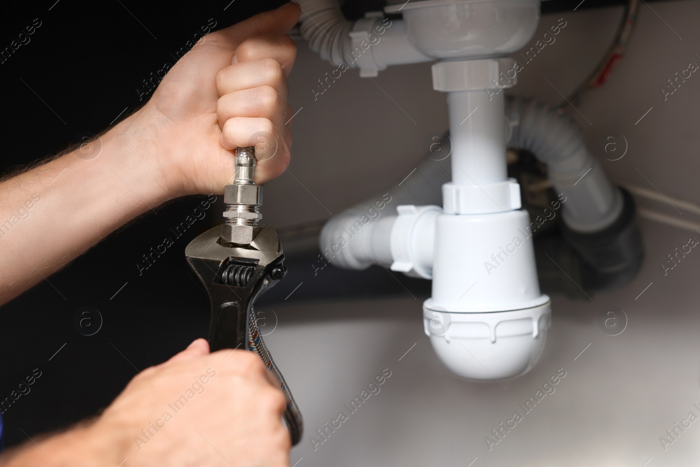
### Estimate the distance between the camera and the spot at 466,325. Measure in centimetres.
roughly 54.5 centimetres

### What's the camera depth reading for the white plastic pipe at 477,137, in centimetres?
roughly 55.0 centimetres

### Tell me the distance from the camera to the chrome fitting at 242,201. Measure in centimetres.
roughly 48.8 centimetres

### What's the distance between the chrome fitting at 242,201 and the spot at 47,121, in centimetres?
roughly 24.5 centimetres

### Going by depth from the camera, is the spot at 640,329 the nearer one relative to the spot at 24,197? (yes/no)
no

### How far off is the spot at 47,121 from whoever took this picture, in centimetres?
roughly 63.6 centimetres

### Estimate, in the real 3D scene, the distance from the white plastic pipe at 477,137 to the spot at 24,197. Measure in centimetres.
roughly 32.9 centimetres

